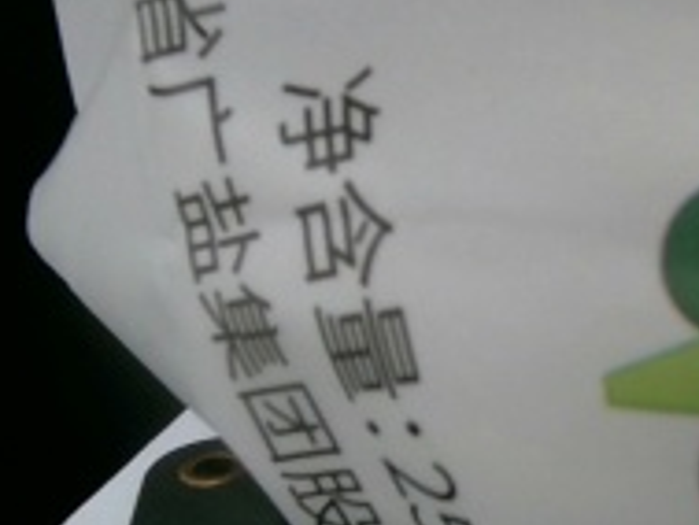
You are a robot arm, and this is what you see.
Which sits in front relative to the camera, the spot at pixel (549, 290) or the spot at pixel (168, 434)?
The spot at pixel (549, 290) is in front.
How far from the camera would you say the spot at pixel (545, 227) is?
Estimated at 58 millimeters.
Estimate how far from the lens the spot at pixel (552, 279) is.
That's 58 millimeters.
